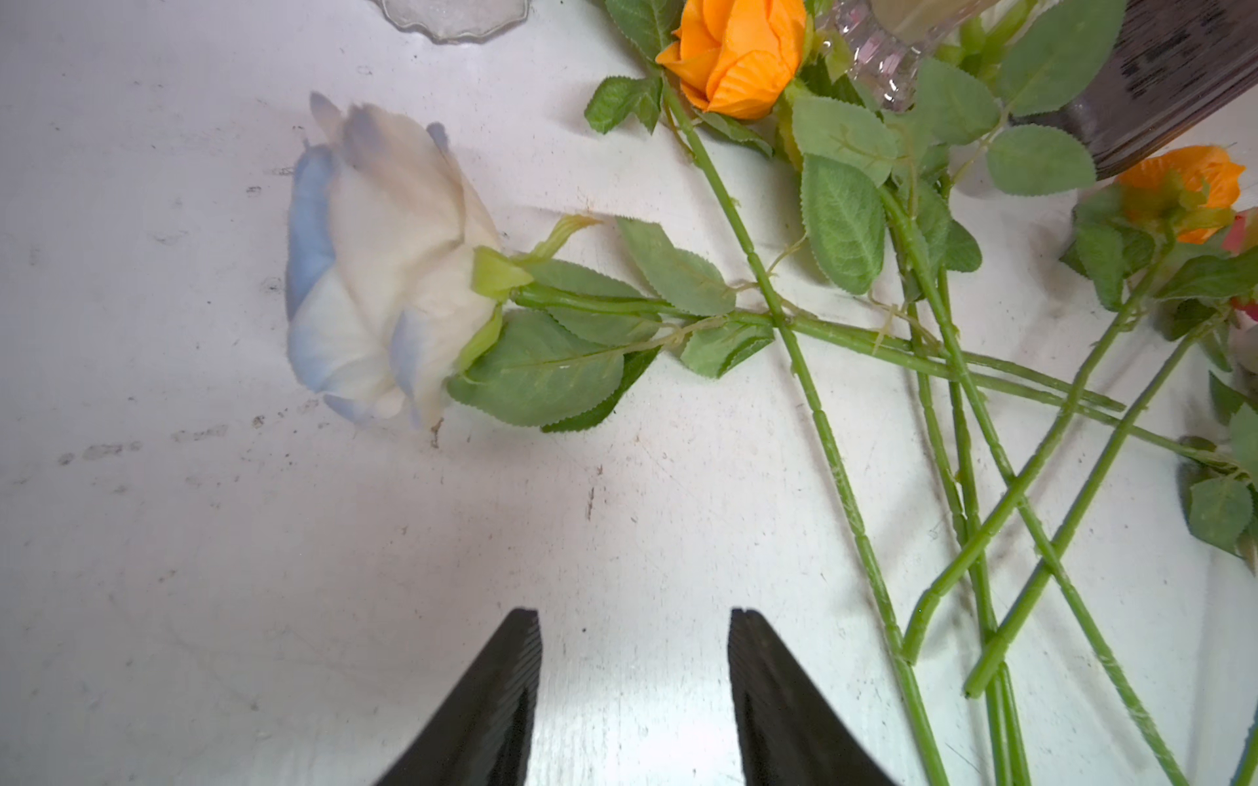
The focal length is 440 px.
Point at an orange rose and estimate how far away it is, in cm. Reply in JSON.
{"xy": [739, 54], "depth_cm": 17.5}
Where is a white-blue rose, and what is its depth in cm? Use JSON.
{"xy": [381, 273], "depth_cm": 9.5}
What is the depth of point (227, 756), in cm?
10.8
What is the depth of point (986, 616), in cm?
19.0
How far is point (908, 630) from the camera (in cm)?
17.6
